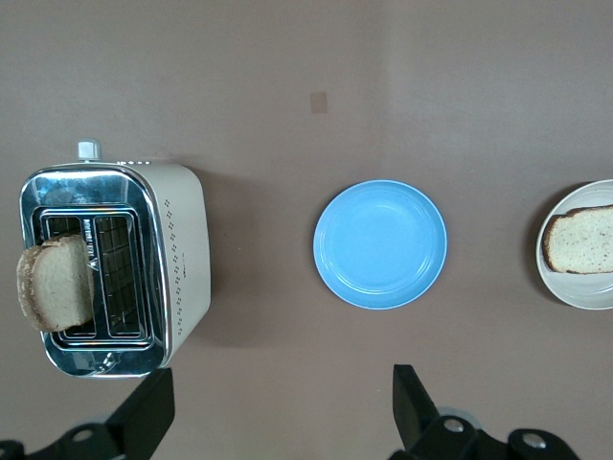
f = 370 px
The beige plate near column 586, row 293 sits 568 mm from the camera.
The vector from the beige plate near column 586, row 293 to the surface at column 317, row 349 has a length of 429 mm.
The 3D distance between the surface at column 334, row 269 and the surface at column 294, row 291 comes to 75 mm.
The distance separating the surface at column 447, row 422 and the surface at column 22, row 172 is roughly 686 mm.
From where the picture was taken, the surface at column 334, row 269 is about 575 mm away.
The segment joining the surface at column 530, row 232 and the surface at column 466, row 319 has a length of 166 mm.
